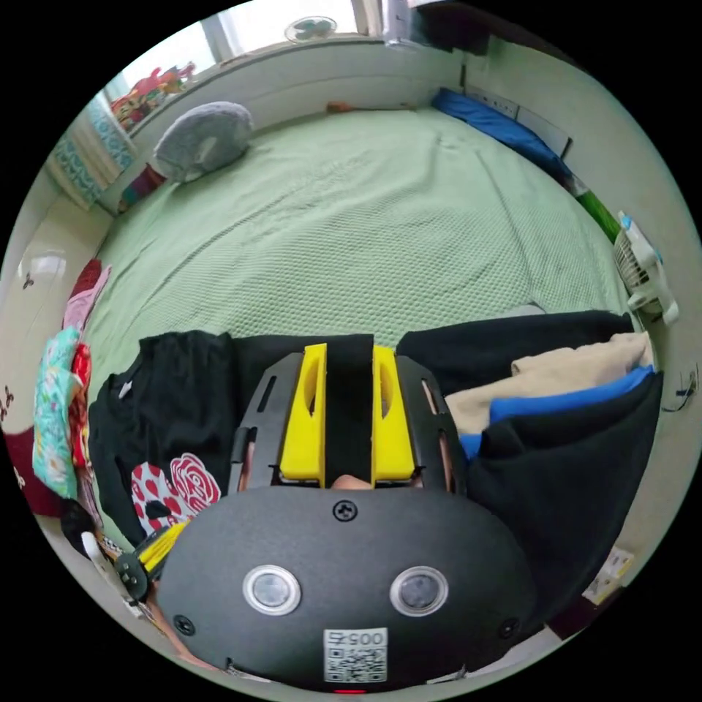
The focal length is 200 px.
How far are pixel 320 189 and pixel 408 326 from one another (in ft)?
1.00

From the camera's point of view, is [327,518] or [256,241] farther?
[256,241]

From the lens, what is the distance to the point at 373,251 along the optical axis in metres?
0.23

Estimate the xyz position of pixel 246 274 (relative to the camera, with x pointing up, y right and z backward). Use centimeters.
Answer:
(10.8, -14.5, -24.3)

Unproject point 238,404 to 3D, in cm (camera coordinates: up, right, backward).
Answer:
(-5.4, -12.2, -19.4)

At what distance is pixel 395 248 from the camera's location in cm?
22.7

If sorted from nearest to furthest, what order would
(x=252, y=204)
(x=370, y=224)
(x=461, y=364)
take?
1. (x=461, y=364)
2. (x=370, y=224)
3. (x=252, y=204)

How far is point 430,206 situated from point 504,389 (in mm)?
291

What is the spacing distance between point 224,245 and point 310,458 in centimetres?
36.9

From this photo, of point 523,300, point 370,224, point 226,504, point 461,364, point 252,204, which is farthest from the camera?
point 252,204

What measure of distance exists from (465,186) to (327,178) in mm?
258

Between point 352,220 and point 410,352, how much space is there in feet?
0.70

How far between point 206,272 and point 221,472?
29.1 centimetres

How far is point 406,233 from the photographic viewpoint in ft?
0.76

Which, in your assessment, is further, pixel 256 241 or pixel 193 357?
pixel 256 241

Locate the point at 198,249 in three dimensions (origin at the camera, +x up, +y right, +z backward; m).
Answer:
(0.195, -0.289, -0.286)

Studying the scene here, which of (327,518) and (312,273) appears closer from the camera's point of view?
(327,518)

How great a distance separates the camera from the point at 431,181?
26.5 cm

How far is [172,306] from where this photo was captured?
0.834 ft

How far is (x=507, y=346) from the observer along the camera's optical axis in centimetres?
10.4

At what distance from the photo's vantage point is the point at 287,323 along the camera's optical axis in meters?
0.22

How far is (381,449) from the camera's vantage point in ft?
0.22

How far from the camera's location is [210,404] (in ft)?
0.64
